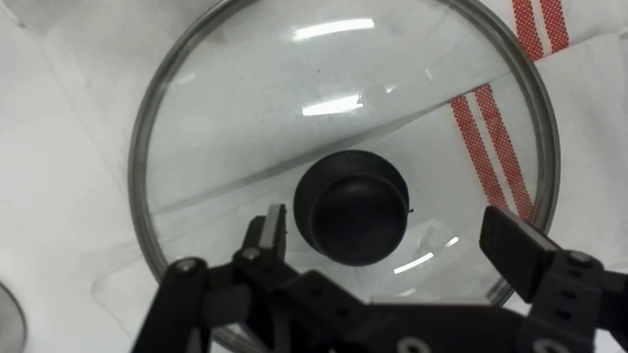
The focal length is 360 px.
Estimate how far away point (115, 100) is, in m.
0.208
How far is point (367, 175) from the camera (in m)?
0.173
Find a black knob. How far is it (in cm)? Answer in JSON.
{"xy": [352, 199], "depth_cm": 17.0}
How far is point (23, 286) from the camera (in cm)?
23.4
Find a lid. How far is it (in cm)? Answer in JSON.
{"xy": [297, 81], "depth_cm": 20.8}
